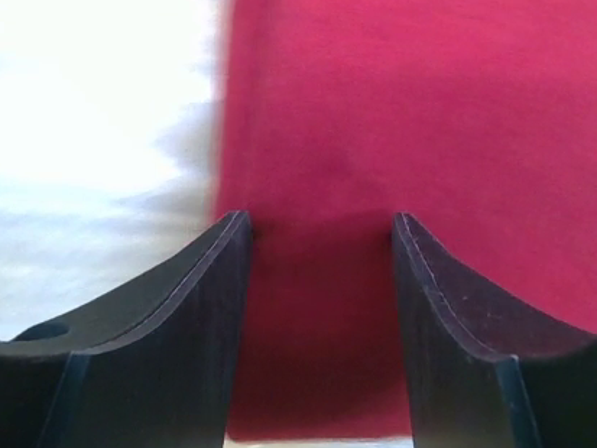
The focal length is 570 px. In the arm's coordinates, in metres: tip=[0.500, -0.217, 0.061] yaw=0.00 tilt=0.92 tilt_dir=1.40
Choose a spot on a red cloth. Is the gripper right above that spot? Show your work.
Red cloth: at (518, 18)
Where the gripper would land: (312, 223)
Gap right in the image ≈ 0.068 m
Gap up in the image ≈ 0.063 m
Image right, in the arm's axes = (cos(yaw), sin(yaw)) = (cos(0.00), sin(0.00)) = (1.000, 0.000)
Image up, in the arm's axes = (-sin(yaw), cos(yaw)) = (0.000, 1.000)
Move = gap right · image right + gap up · image up = 0.068 · (1.000, 0.000) + 0.063 · (0.000, 1.000) = (0.068, 0.063) m
New position = tip + move = (0.500, -0.217) + (0.068, 0.063) = (0.568, -0.154) m
Distance to move = √(0.068² + 0.063²) = 0.093 m
Lined up (within 0.02 m)? 0.093 ≥ 0.02, so no
